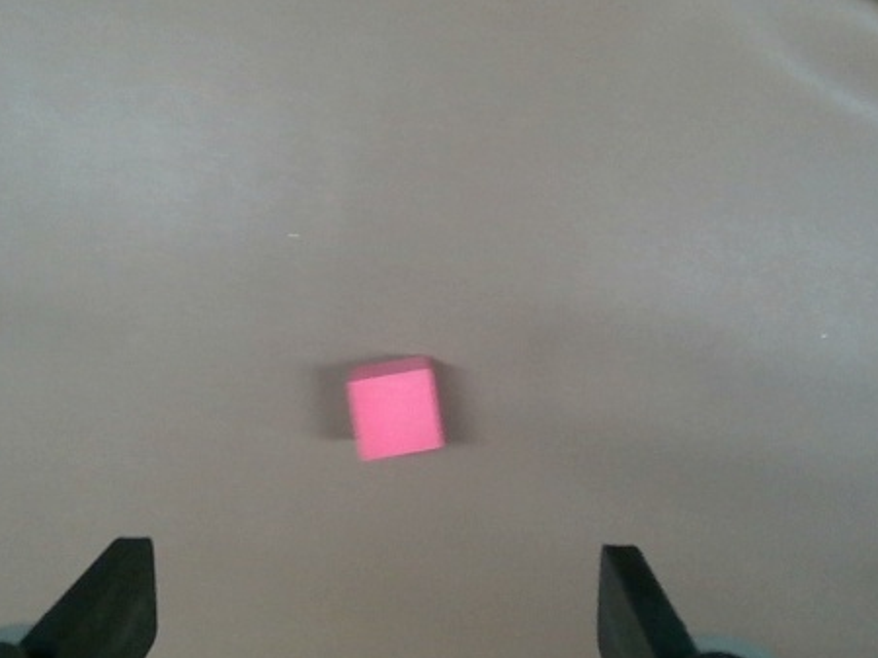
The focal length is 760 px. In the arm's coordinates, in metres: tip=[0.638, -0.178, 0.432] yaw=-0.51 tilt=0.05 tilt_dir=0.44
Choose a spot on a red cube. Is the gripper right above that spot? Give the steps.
Red cube: at (395, 409)
Going straight down, the gripper lands at: (396, 357)
Gap right in the image ≈ -0.001 m
Gap up in the image ≈ -0.031 m
Image right, in the arm's axes = (cos(yaw), sin(yaw)) = (cos(-0.51), sin(-0.51)) = (0.873, -0.488)
Image up, in the arm's axes = (-sin(yaw), cos(yaw)) = (0.488, 0.873)
Move = gap right × image right + gap up × image up = -0.001 × (0.873, -0.488) + (-0.031) × (0.488, 0.873) = (-0.016, -0.027) m
Goal = tip + move = (0.638, -0.178) + (-0.016, -0.027) = (0.622, -0.205) m
Length of the move = √((-0.016)² + (-0.027)²) = 0.031 m
Lined up (within 0.02 m)? 0.031 ≥ 0.02, so no
